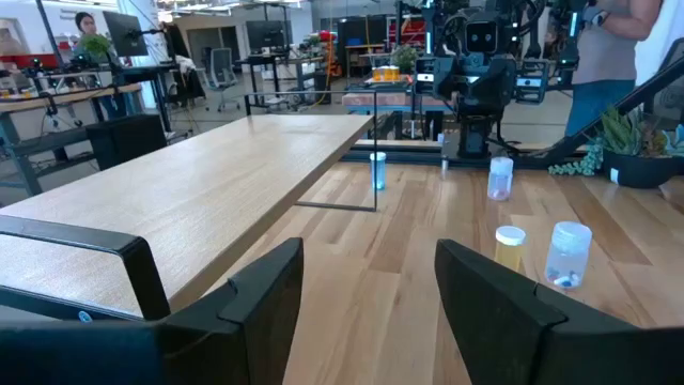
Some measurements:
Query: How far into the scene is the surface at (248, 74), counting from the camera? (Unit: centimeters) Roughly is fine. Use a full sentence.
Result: Looking through the camera, the surface at (248, 74) is about 421 cm away.
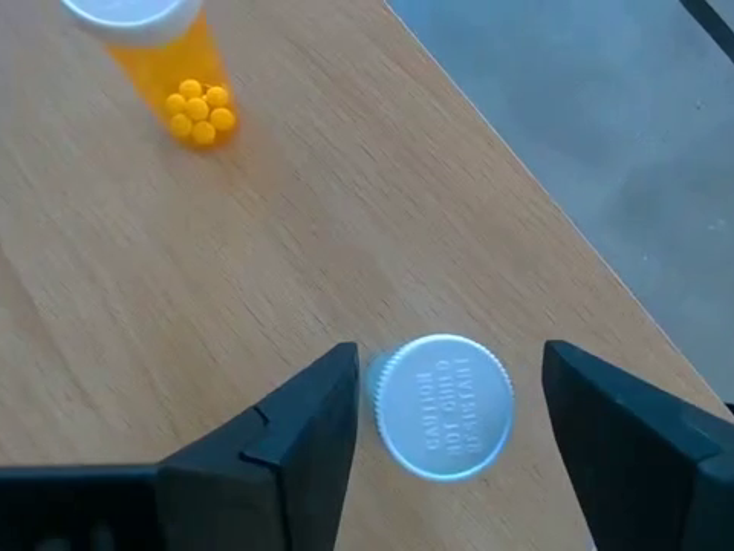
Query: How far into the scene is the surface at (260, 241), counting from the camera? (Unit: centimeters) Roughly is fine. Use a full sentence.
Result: Looking through the camera, the surface at (260, 241) is about 15 cm away.
